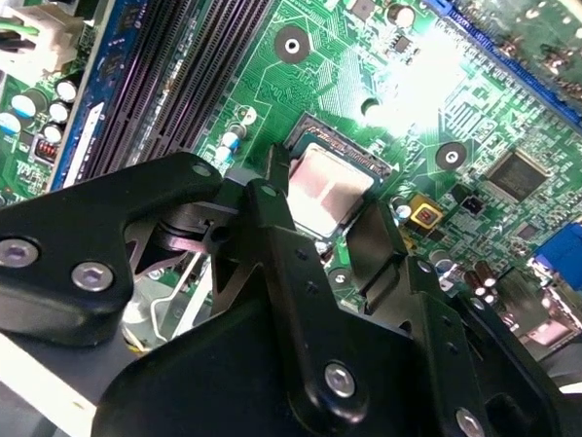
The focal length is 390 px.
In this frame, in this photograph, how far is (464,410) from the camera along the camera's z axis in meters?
0.073

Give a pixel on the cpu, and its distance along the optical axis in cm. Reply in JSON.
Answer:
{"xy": [321, 187], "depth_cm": 15.3}

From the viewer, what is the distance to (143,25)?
0.122m

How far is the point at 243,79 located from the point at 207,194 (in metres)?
0.051

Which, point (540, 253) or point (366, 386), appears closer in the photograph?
point (366, 386)

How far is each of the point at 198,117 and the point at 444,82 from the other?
90 mm

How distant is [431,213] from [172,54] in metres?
0.115

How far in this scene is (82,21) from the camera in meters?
0.122

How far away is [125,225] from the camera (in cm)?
8.1

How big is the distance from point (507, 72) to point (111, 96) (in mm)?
136

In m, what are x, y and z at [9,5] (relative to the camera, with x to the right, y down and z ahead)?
(-0.091, -0.069, 0.125)

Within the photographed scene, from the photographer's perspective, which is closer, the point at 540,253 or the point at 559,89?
the point at 559,89

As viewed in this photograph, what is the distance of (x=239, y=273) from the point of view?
0.101 meters

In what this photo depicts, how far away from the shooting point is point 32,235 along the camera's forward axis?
6.8 centimetres

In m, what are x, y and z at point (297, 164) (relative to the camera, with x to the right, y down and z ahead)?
(0.002, -0.021, 0.148)

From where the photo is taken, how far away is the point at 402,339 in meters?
0.092

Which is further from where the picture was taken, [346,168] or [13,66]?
[346,168]

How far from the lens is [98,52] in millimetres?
101
